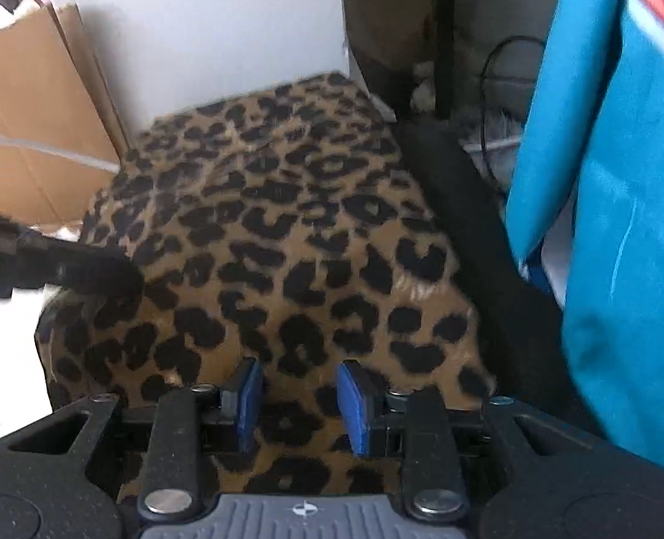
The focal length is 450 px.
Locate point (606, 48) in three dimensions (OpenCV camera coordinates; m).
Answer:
(0.117, -0.092, 0.154)

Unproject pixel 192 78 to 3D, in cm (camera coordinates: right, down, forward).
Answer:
(-10.7, -14.6, 32.2)

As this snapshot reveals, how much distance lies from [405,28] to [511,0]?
0.158m

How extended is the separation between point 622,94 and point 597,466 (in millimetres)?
153

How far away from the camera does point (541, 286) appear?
0.791 feet

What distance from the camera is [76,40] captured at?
0.283m

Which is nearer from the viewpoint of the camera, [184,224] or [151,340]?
[151,340]

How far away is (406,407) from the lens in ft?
0.298

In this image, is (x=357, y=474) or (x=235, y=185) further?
(x=235, y=185)

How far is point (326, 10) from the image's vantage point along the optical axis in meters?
0.292

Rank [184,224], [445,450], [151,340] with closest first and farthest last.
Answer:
1. [445,450]
2. [151,340]
3. [184,224]

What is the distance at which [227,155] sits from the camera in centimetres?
27.5

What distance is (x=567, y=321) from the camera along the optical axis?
0.686ft

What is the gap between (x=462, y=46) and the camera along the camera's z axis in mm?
499

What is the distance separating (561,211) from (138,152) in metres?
0.267

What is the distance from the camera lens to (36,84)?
302 mm

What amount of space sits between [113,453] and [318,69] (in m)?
0.311

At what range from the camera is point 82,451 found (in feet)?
0.209

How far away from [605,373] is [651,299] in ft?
0.163

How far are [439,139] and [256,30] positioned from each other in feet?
0.516

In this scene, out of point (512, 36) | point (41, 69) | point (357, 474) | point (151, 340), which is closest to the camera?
point (357, 474)

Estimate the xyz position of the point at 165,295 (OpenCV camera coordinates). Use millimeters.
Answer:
(-76, 12, 201)

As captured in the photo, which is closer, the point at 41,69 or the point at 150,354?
the point at 150,354
